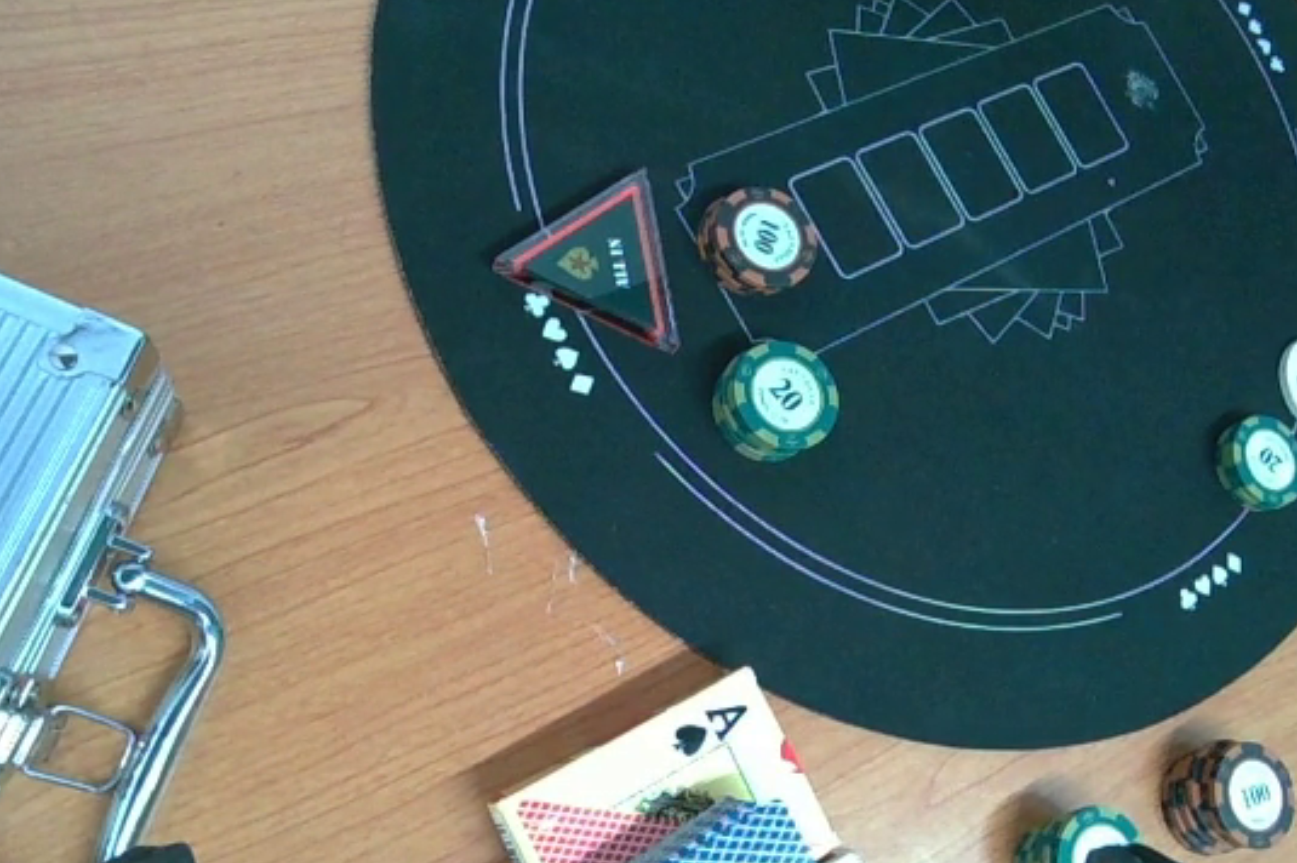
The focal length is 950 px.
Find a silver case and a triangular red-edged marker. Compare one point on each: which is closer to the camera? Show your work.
Silver case: pixel (18, 408), depth ≈ 22.1 cm
Triangular red-edged marker: pixel (595, 258), depth ≈ 33.9 cm
Depths: 22.1 < 33.9
Answer: silver case
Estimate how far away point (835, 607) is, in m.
0.344
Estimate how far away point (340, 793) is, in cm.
28.6
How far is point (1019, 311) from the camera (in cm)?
39.3
